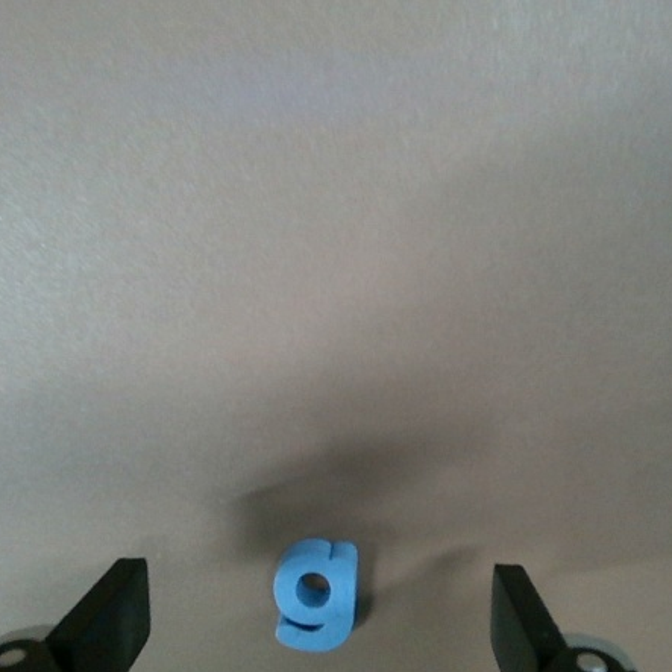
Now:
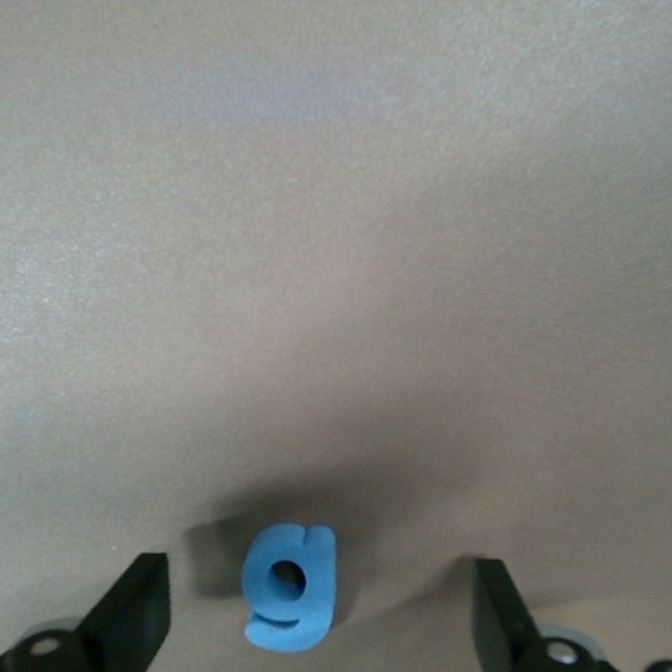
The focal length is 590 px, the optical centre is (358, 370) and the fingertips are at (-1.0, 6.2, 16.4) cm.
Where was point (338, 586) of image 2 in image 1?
[360, 582]
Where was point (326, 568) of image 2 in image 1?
[349, 577]
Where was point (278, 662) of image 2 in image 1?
[305, 656]
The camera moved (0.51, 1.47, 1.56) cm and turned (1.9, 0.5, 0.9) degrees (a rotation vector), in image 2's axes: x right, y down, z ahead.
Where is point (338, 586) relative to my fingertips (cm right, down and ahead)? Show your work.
In image 1: (360, 582)
Lens distortion: small
With the camera's turn undone = (360, 582) rotated by (-1.9, -0.5, -0.9) degrees = (358, 604)
Disparity in x = 358 - 338 = 20 px
Pixels from centre = 358 - 358 = 0 px
Depth = (focal length * move right - pixels from centre * move ahead) / disparity = (590 * 0.51 - 0 * 1.56) / 20 = (300.9 - 0) / 20 = 300.9 / 20 = 15.0 cm
Right of the camera = (x - centre x) * depth / focal length = (338 - 358) * 15.0 / 590 = -0.5 cm
Down from the camera = (y - centre y) * depth / focal length = (586 - 370) * 15.0 / 590 = 5.5 cm
Offset = (right, down, depth) - fingertips = (-0.5, 5.5, 15.0) - (-1.0, 6.2, 16.4) = (0.5, -0.7, -1.4) cm
Between the fingers? yes
